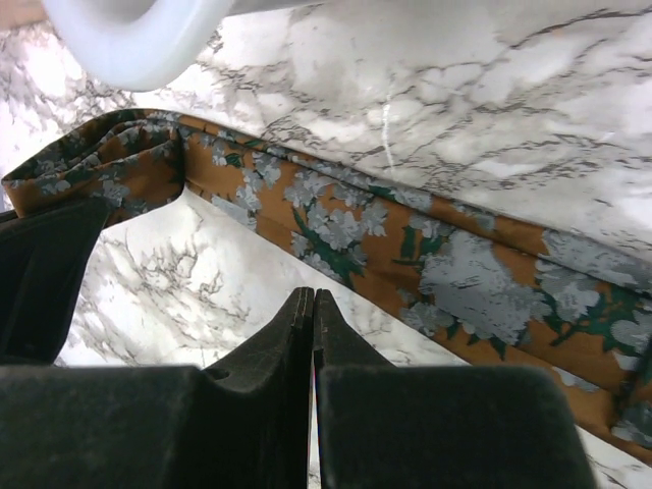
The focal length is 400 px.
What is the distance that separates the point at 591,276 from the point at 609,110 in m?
0.052

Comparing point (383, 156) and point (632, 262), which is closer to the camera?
point (632, 262)

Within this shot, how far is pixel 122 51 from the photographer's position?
8.4 centimetres

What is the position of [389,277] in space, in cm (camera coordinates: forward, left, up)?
(17.0, -2.6, -1.3)

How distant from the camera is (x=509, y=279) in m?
0.142

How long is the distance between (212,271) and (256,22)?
0.149 meters

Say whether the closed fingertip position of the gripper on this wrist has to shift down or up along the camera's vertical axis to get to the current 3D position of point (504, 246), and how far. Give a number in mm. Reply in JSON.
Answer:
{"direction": "up", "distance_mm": 20}

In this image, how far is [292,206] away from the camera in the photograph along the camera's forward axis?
191 millimetres

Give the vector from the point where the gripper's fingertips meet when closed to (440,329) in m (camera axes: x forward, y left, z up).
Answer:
(0.014, -0.051, -0.014)

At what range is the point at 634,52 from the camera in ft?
0.377

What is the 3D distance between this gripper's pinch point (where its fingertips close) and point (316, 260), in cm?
4.8

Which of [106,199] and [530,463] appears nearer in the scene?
[530,463]

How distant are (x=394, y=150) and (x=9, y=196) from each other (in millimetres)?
166

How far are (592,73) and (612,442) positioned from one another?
0.119 m

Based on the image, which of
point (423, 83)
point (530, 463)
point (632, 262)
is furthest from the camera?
point (423, 83)

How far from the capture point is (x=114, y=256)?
0.343 metres

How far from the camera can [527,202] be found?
0.141 metres

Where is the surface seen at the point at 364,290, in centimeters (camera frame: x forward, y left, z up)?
(18.1, -1.6, -2.0)

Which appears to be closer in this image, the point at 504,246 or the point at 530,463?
the point at 530,463

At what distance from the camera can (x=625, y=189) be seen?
0.123 m

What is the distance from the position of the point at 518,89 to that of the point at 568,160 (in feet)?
0.097

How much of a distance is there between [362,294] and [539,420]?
15.2 centimetres

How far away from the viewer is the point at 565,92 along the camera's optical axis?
0.127 meters

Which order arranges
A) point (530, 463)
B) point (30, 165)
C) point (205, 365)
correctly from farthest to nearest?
point (205, 365)
point (30, 165)
point (530, 463)

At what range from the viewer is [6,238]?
6.32 inches

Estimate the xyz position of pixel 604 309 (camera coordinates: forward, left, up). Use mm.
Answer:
(126, -88, -20)

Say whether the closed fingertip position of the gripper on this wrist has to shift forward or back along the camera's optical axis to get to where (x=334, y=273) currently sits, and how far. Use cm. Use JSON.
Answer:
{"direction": "forward", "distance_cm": 4.1}
